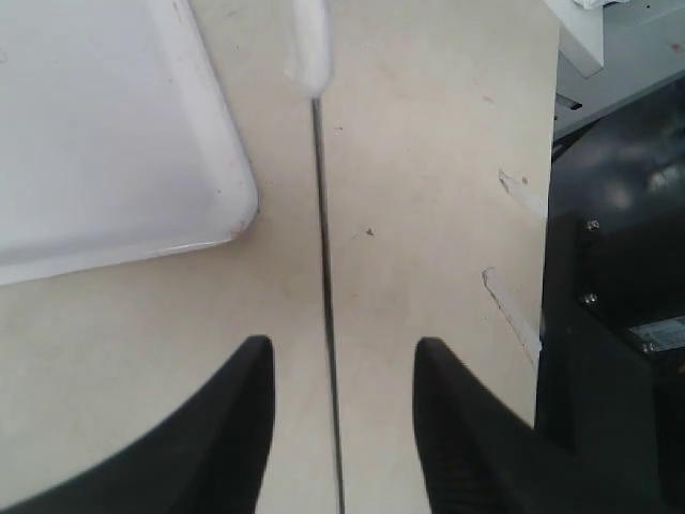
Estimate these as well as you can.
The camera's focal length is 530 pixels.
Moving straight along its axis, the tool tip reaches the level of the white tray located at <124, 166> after 13.4cm.
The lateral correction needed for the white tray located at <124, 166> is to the left.
